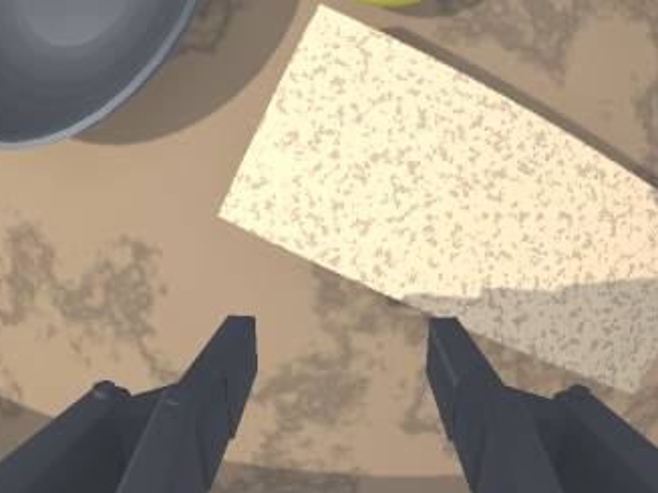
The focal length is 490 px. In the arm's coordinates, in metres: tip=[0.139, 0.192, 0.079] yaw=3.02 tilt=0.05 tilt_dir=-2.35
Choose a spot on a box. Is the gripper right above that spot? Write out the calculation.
Box: pixel (463, 206)
Going straight down, the gripper lands at: (336, 274)
Gap right in the picture ≈ 0.041 m
Gap up in the picture ≈ 0.035 m
Picture right, in the arm's axes = (cos(yaw), sin(yaw)) = (cos(3.02), sin(3.02)) = (-0.993, 0.121)
Picture up, in the arm's axes = (-sin(yaw), cos(yaw)) = (-0.121, -0.993)
Move = gap right × picture right + gap up × picture up = 0.041 × (-0.993, 0.121) + 0.035 × (-0.121, -0.993) = (-0.045, -0.030) m
Goal = tip + move = (0.139, 0.192) + (-0.045, -0.030) = (0.094, 0.162) m
Distance to move = √((-0.045)² + (-0.030)²) = 0.054 m
Lined up (within 0.02 m)? 0.054 ≥ 0.02, so no
